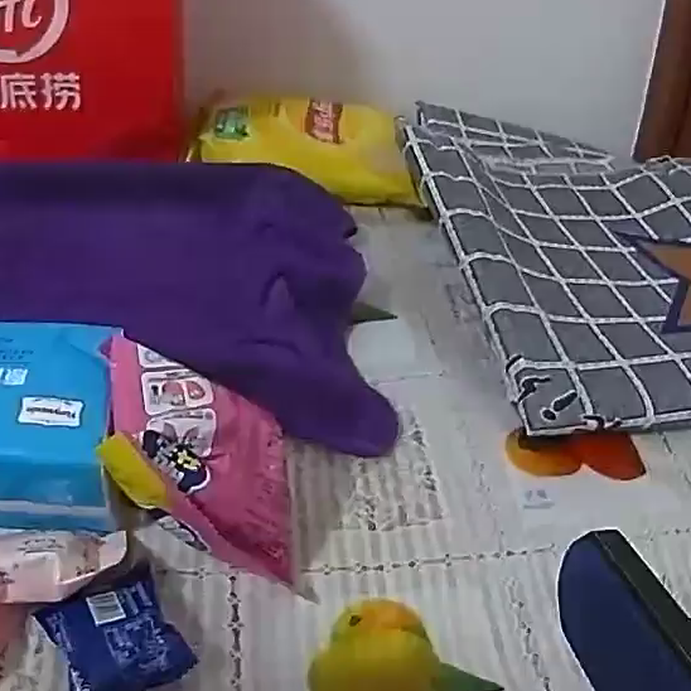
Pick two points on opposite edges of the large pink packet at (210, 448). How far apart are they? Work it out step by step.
Actual size ≈ 5.6 cm
Opposite edges: (172, 516), (241, 396)
Apparent size = √((241 - 172)² + (516 - 396)²) = 138 px
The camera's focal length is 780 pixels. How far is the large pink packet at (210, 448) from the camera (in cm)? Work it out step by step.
Depth = focal length × actual size / apparent size = 780 × 5.6 / 138 = 31.7 cm
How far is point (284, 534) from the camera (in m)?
0.31
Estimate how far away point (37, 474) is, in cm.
30.5
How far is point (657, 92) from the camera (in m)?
0.64
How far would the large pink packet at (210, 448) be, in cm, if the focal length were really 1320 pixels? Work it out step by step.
Depth = focal length × actual size / apparent size = 1320 × 5.6 / 138 = 53.6 cm
